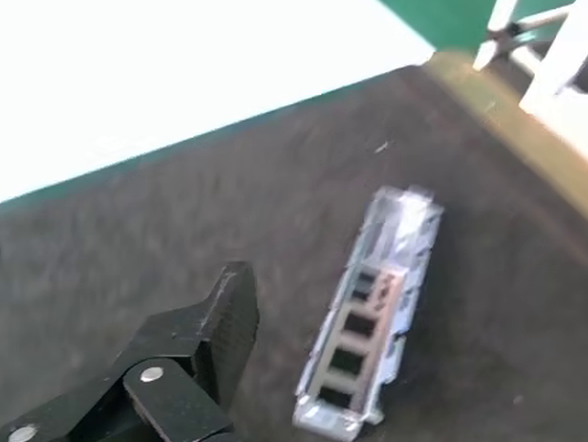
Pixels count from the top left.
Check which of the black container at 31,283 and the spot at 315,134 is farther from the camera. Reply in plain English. Ranking the black container at 31,283 and the spot at 315,134 by depth, the farther comes out as the spot at 315,134.
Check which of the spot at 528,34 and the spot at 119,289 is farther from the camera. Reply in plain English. Ranking the spot at 528,34 and the spot at 119,289 by depth, the farther comes out as the spot at 528,34.
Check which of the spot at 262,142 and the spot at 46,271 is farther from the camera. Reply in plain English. Ranking the spot at 262,142 and the spot at 46,271 by depth, the farther comes out as the spot at 262,142.
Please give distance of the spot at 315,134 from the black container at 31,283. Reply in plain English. The distance separating the spot at 315,134 and the black container at 31,283 is roughly 156 mm.
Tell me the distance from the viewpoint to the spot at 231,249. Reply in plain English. Judging by eye, the spot at 231,249 is 276 mm from the camera.
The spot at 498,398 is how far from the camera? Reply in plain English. Measured from the camera, the spot at 498,398 is 245 mm away.
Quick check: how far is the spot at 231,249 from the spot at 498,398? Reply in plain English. The real-world distance between the spot at 231,249 and the spot at 498,398 is approximately 139 mm.
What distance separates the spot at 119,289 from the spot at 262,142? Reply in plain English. Taking depth into account, the spot at 119,289 and the spot at 262,142 are 108 mm apart.
